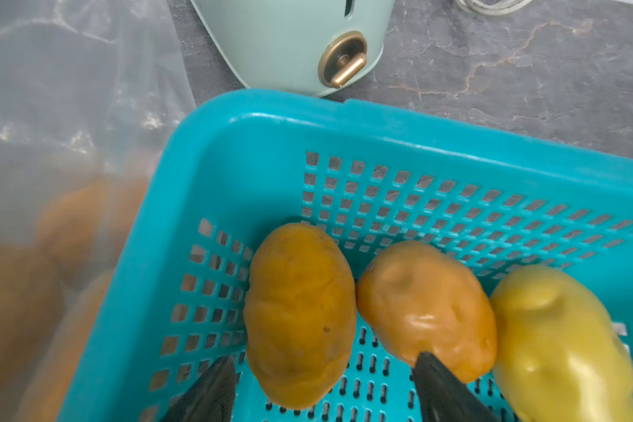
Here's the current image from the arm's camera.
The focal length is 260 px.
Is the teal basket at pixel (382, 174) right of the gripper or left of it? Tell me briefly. Going by the photo, right.
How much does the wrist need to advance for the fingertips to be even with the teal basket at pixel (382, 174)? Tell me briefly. Approximately 6.1 centimetres.
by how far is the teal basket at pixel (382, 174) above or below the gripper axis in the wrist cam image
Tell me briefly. About 5.1 centimetres up.
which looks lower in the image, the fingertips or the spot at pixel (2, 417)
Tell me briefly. In the image, the spot at pixel (2, 417) appears lower than the fingertips.
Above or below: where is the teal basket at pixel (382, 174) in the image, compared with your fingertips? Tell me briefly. In the image, the teal basket at pixel (382, 174) is above the fingertips.
